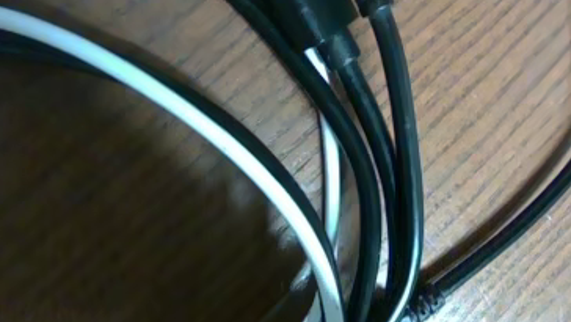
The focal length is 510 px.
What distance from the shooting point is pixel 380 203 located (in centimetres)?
10.2

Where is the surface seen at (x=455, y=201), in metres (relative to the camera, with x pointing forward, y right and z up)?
(0.119, 0.041, -0.010)

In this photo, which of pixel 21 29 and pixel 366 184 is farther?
pixel 366 184

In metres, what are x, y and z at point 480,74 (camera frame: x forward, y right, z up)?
(0.117, 0.046, 0.020)

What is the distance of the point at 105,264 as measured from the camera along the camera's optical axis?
0.094m

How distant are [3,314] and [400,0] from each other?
0.096 m

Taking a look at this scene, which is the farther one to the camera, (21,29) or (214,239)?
(214,239)

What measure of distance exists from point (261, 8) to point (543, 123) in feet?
0.260

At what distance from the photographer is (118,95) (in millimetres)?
91

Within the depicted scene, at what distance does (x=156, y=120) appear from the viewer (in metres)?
0.094

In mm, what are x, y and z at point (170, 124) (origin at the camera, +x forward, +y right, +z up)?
(95, -21, 6)

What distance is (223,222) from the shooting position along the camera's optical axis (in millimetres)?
100

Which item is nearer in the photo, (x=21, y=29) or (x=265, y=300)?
(x=21, y=29)

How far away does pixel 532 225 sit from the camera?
0.414 ft

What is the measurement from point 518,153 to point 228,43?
7.7 centimetres

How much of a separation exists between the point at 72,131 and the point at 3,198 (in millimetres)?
15

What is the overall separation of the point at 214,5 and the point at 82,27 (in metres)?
0.023

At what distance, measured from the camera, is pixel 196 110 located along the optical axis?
0.086m

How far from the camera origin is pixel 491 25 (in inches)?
4.60

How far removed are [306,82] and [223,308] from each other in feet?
0.156

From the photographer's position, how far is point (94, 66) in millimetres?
84
